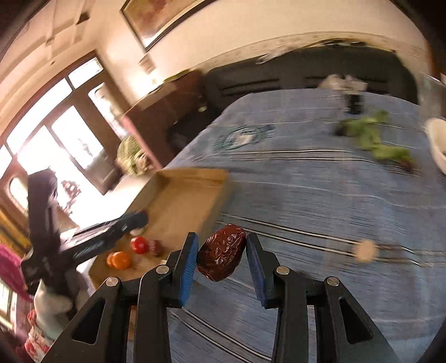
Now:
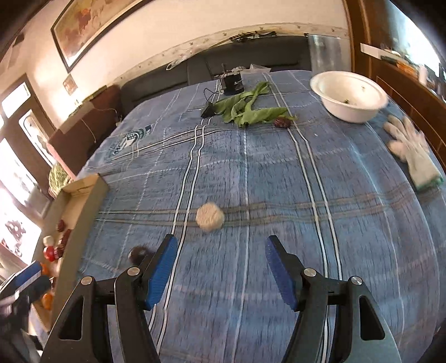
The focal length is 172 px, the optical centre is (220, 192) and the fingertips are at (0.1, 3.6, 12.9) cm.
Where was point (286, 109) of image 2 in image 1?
[407, 150]
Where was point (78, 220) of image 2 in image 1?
[206, 220]
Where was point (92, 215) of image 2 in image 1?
[214, 216]
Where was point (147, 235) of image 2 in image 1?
[303, 258]
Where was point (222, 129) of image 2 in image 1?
[363, 159]
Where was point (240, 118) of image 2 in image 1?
[376, 150]
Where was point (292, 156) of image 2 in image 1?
[418, 205]
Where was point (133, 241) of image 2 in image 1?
[287, 260]
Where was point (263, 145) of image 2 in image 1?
[398, 187]
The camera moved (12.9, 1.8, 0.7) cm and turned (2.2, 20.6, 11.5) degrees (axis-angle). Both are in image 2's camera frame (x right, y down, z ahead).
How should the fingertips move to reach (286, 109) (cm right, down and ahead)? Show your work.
Match in image 1: (407, 150)
Lens distortion: too large to triangulate
Estimated depth ≈ 25.6 cm
Right of the camera ≈ 11.4 cm
Down from the camera ≈ -14.3 cm
From the fingertips = (right, down, depth) - fingertips = (11.4, -14.3, 25.6) - (0.1, 3.6, 12.9) = (11.3, -17.9, 12.7) cm
Would the fingertips close on that exact spot? no
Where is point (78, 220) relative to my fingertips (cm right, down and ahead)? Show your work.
Match in image 1: (206, 220)
Lens distortion: too large to triangulate
Estimated depth ≈ 19.5 cm
Right of the camera ≈ -21.9 cm
Down from the camera ≈ 4.3 cm
From the fingertips = (right, down, depth) - fingertips = (-21.9, 4.3, 19.5) - (0.1, 3.6, 12.9) = (-22.0, 0.7, 6.6) cm
Would the fingertips close on that exact spot? no
